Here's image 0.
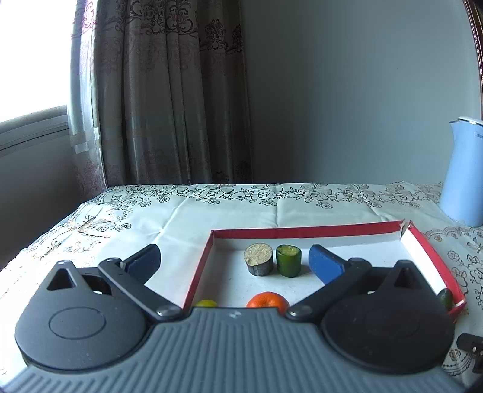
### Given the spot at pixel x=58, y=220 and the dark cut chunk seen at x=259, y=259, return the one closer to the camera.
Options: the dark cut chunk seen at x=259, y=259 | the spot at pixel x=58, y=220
the dark cut chunk seen at x=259, y=259

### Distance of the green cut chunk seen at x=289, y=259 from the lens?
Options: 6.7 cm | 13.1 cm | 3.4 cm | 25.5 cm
25.5 cm

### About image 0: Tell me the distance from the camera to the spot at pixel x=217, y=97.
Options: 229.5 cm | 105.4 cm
105.4 cm

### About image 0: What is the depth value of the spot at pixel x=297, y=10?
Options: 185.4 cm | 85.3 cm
85.3 cm

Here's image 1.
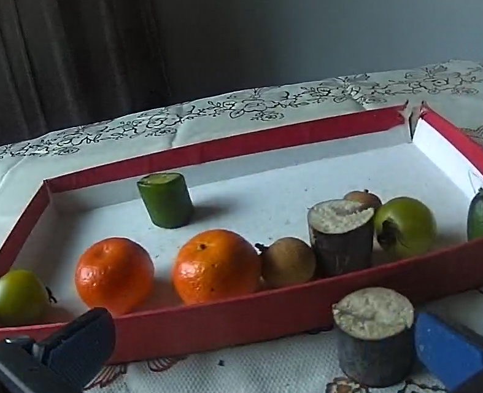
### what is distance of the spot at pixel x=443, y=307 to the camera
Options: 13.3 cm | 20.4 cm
20.4 cm

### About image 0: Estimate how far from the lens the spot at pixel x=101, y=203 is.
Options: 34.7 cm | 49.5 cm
49.5 cm

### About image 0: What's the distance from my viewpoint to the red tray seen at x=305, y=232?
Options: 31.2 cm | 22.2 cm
31.2 cm

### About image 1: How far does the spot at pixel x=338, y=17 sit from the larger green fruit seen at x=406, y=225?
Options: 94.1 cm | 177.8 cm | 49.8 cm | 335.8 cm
94.1 cm

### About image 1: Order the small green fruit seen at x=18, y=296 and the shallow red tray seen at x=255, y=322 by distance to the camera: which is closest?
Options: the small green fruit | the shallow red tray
the shallow red tray

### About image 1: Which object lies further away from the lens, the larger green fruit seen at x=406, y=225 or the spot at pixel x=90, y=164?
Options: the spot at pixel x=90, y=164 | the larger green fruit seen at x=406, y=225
the spot at pixel x=90, y=164

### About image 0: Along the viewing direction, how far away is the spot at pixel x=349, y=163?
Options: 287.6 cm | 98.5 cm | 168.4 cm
98.5 cm

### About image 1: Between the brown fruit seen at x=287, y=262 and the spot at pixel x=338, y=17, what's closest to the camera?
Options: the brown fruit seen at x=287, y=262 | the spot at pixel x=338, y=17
the brown fruit seen at x=287, y=262

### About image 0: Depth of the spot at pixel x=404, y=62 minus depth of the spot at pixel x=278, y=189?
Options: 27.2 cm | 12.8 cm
12.8 cm

